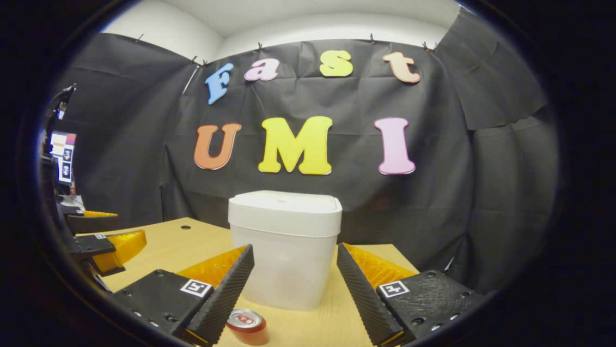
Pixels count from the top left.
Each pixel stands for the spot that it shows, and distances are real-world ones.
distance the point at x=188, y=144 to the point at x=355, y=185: 39 in
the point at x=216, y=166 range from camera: 33 in
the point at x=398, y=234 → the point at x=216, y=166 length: 39 in
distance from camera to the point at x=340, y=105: 31 in
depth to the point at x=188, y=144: 35 in
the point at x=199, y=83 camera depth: 37 in
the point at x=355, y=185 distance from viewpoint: 28 in
